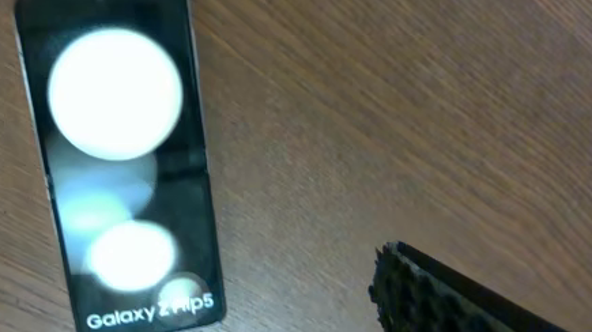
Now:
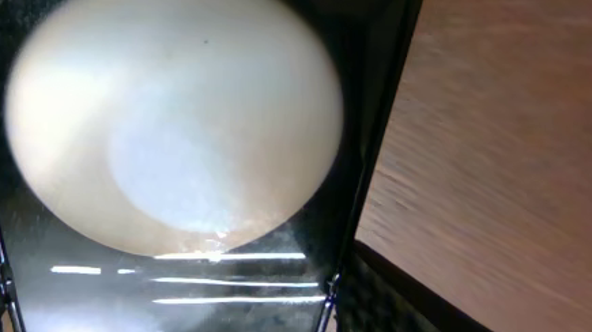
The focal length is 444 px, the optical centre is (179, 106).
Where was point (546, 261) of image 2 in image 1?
[325, 257]
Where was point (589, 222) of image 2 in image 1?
[337, 230]
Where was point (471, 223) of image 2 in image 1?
[282, 230]
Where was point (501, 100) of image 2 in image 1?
[278, 160]
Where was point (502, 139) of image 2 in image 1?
[284, 180]
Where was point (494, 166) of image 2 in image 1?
[284, 195]
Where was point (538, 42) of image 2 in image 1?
[286, 134]
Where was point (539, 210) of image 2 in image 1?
[312, 222]
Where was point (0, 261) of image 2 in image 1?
on the gripper
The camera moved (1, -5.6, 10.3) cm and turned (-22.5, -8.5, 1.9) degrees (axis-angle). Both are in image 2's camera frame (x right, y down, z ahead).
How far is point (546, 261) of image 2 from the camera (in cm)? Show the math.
In image 1: (325, 257)
Lens distortion: too large to triangulate
Depth by eye ≈ 11.5 cm
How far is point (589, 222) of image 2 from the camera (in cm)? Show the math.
In image 1: (337, 230)
Lens distortion: too large to triangulate
Depth by eye ≈ 10.8 cm
